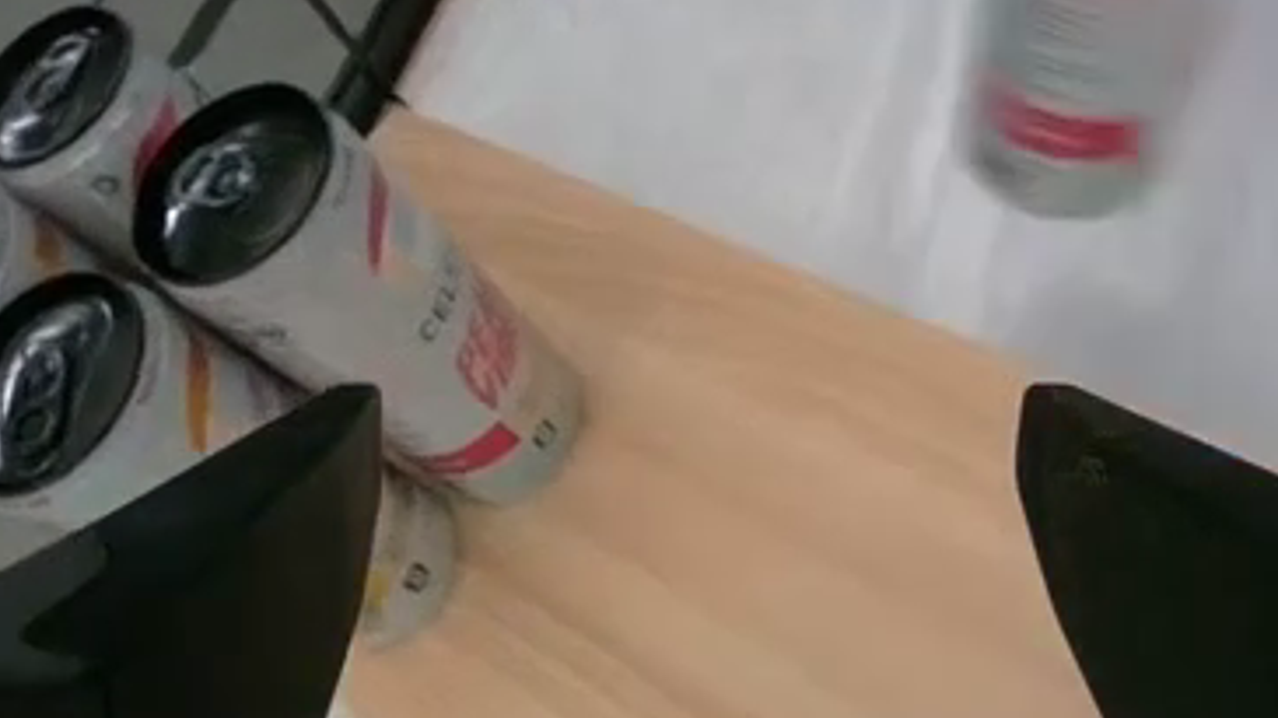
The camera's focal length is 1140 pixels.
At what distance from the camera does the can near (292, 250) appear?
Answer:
246mm
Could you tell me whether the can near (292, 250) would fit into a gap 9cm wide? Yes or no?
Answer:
yes
